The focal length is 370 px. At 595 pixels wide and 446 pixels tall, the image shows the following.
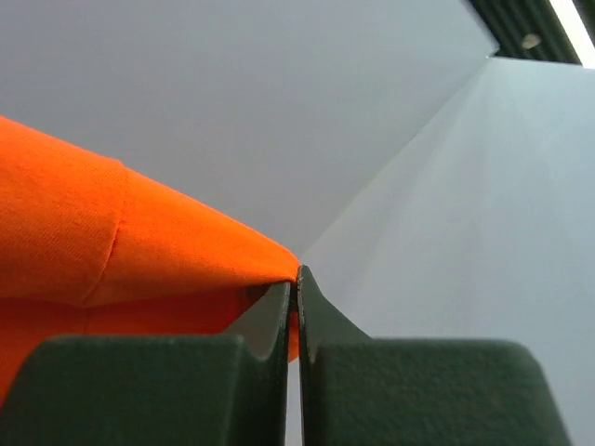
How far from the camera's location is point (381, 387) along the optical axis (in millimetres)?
31

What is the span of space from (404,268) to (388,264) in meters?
0.034

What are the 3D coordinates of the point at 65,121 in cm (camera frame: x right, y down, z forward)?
(-36.0, -16.4, 56.0)

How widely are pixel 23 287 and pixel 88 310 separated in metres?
0.023

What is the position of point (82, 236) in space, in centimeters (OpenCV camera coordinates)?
(-5.4, 0.2, 9.1)

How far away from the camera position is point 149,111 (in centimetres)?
58.5

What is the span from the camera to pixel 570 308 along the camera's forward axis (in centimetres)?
39.9

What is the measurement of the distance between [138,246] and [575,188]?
55.5cm

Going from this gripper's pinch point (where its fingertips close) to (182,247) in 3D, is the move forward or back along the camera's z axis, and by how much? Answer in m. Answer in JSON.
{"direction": "back", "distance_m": 0.044}

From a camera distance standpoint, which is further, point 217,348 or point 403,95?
point 403,95

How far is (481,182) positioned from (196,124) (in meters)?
0.471

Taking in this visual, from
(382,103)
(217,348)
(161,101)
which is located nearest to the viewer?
(217,348)

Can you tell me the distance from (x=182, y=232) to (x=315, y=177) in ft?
2.080

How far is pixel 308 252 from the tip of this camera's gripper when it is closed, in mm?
624

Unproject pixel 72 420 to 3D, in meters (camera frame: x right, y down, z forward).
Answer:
(-0.018, 0.015, 0.029)

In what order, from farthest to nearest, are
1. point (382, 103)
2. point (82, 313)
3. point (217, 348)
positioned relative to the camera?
point (382, 103), point (82, 313), point (217, 348)

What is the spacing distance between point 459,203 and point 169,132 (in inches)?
19.11

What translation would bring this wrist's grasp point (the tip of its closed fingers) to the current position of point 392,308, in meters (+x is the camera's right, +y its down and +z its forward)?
(0.142, 0.102, 0.391)

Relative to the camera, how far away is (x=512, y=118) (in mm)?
600

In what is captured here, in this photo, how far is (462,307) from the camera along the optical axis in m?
0.473

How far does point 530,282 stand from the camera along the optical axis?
43.9cm

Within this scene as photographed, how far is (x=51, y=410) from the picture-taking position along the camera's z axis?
0.030m

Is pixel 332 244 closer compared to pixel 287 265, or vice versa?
pixel 287 265

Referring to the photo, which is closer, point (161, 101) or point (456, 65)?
point (161, 101)

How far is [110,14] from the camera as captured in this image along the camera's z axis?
1.686ft

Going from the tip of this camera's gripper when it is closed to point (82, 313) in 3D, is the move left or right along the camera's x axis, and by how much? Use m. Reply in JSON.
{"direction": "left", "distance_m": 0.064}

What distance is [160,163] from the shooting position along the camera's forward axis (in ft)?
2.062
